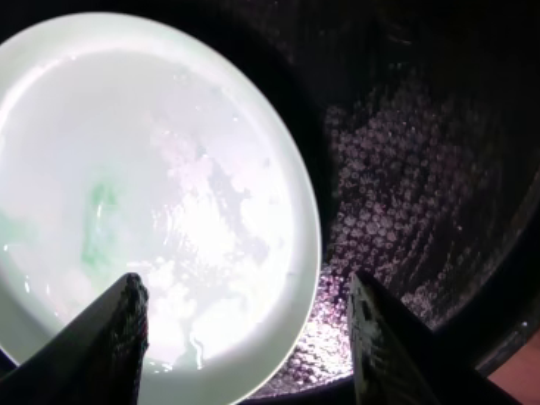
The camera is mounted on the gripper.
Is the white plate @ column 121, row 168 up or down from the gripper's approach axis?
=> down
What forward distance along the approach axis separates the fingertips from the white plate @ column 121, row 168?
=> 4.8 in
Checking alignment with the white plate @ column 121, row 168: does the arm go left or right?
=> left
